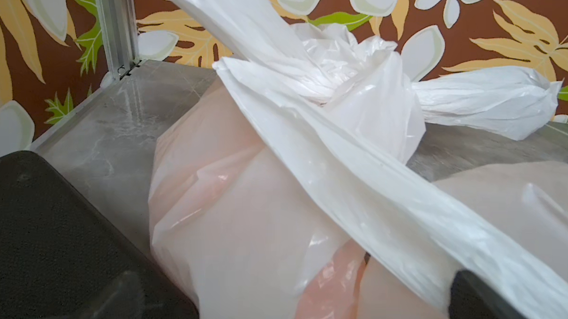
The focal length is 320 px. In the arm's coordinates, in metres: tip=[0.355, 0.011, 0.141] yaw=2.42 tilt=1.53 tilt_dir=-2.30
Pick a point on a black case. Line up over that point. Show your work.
Black case: at (1, 295)
Spot straight below the gripper: below the image
Offset right in the image: about -0.126 m
Offset up in the image: about 0.030 m
Image right, in the arm's axes = (cos(yaw), sin(yaw)) = (cos(2.42), sin(2.42)) = (-0.751, 0.661)
Image up, in the arm's axes = (-sin(yaw), cos(yaw)) = (-0.661, -0.751)
Move = offset right * image right + offset up * image up = -0.126 * (-0.751, 0.661) + 0.030 * (-0.661, -0.751) = (0.075, -0.106) m
Goal = tip + move = (0.355, 0.011) + (0.075, -0.106) = (0.430, -0.095) m
Length of the move = sqrt(0.075^2 + (-0.106)^2) = 0.130 m
Already lined up (within 0.02 m)? 0.130 >= 0.02, so no
